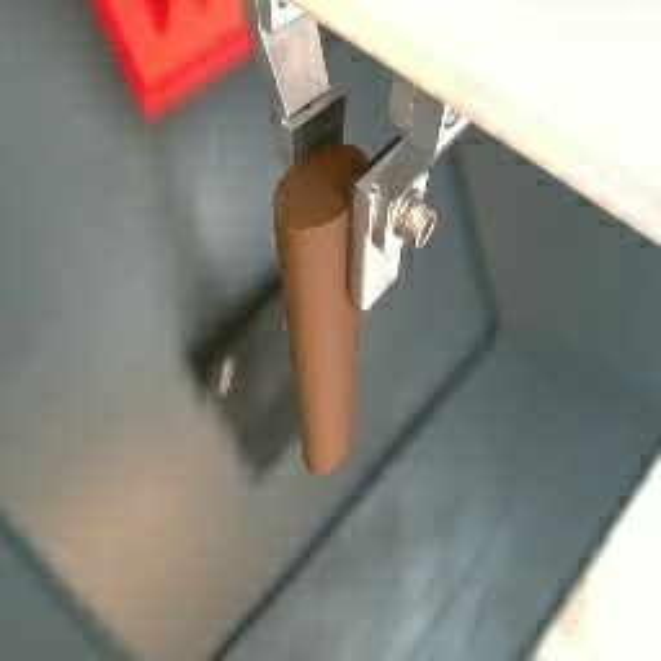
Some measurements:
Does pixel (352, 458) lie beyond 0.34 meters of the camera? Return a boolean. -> true
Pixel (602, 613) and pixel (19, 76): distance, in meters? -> 0.715
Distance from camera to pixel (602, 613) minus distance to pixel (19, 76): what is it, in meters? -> 0.223
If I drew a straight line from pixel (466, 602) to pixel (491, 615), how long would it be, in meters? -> 0.029
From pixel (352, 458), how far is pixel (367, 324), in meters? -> 0.120
